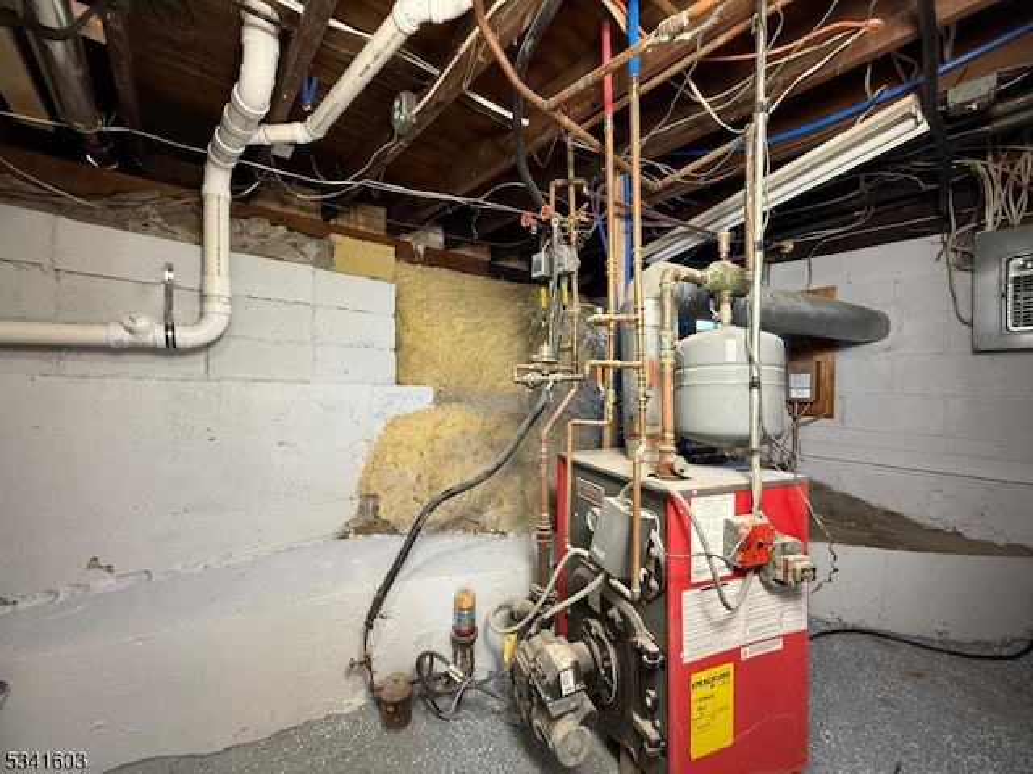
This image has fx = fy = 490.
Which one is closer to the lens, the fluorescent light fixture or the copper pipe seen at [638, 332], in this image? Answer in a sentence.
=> It looks like the copper pipe is nearer.
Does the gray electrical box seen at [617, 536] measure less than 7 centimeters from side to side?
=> No
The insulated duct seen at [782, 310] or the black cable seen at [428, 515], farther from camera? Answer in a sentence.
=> The insulated duct is further.
